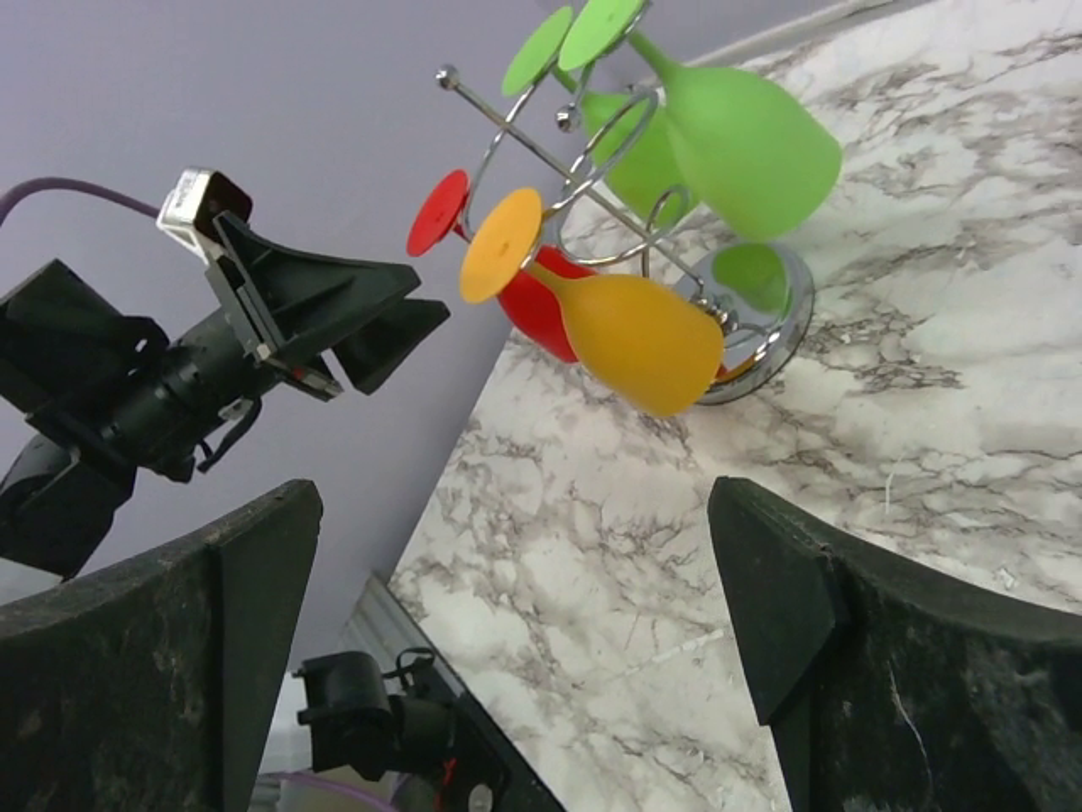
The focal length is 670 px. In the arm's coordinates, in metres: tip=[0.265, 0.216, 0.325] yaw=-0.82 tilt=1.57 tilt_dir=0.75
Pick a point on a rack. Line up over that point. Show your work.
Rack: at (770, 330)
Going straight down, the gripper lands at: (1004, 725)
Error right in the picture ≈ -0.038 m
Error up in the picture ≈ 0.283 m
Picture right, in the arm's axes = (cos(yaw), sin(yaw)) = (cos(-0.82), sin(-0.82)) = (0.682, -0.731)
Picture up, in the arm's axes = (-sin(yaw), cos(yaw)) = (0.731, 0.682)
Move = error right × picture right + error up × picture up = -0.038 × (0.682, -0.731) + 0.283 × (0.731, 0.682) = (0.181, 0.221) m
New position = tip + move = (0.265, 0.216) + (0.181, 0.221) = (0.446, 0.437) m
Distance to move = √(0.181² + 0.221²) = 0.286 m
Lined up before moving (within 0.02 m)? 0.286 ≥ 0.02, so no
